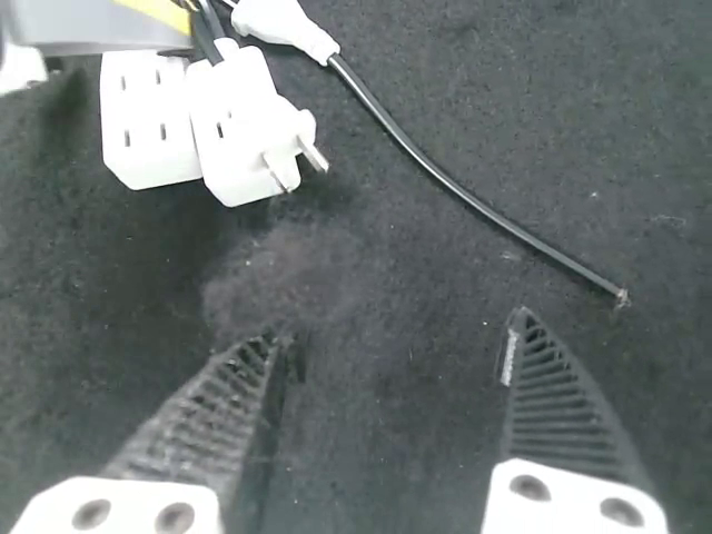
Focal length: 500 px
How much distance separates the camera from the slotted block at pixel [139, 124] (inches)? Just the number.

7

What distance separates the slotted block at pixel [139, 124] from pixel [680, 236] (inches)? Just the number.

7

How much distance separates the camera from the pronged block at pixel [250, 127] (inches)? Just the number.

6

